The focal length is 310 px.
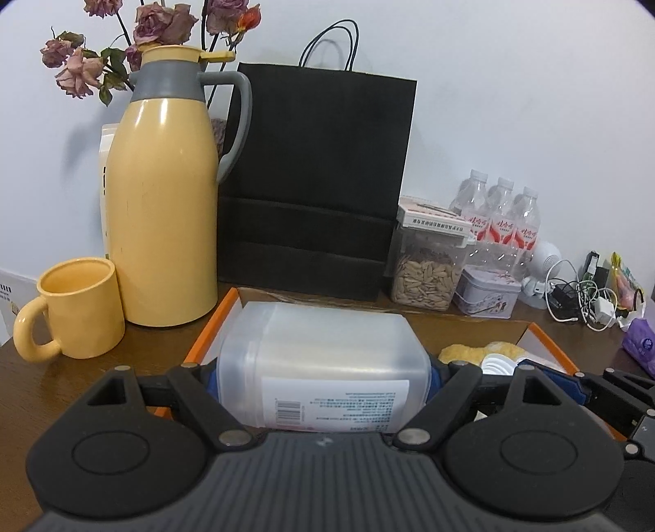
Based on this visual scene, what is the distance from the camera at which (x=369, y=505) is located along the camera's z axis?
1.58 inches

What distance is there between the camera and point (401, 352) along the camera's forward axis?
0.108 meters

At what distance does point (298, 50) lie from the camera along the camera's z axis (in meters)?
0.417

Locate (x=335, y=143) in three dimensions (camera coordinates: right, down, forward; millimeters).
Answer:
(14, -174, 382)

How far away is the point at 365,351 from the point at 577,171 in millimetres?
703

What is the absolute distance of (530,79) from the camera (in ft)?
1.351

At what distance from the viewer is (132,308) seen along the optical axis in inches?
11.46

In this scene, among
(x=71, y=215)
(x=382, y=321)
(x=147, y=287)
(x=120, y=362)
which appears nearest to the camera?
(x=382, y=321)

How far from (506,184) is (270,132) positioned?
0.418 metres

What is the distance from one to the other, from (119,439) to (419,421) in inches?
2.77

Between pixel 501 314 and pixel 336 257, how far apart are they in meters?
0.295

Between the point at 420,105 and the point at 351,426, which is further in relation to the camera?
the point at 420,105

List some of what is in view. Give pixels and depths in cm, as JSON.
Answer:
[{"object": "orange-rimmed cardboard box", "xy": [213, 323], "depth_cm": 21.8}, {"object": "black paper bag", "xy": [315, 184], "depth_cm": 40.4}, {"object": "yellow thermos jug", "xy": [164, 205], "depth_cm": 26.9}, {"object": "seed jar", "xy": [426, 270], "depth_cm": 42.7}, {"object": "small tin", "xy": [487, 293], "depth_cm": 43.5}, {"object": "large translucent plastic jug", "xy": [324, 364], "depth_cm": 10.2}]

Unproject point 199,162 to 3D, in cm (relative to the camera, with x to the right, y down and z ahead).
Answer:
(-12.9, -11.4, 28.2)

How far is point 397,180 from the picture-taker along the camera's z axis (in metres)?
0.390

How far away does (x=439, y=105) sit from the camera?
1.481ft

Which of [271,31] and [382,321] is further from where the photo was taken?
[271,31]

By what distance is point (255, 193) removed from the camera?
1.345 feet
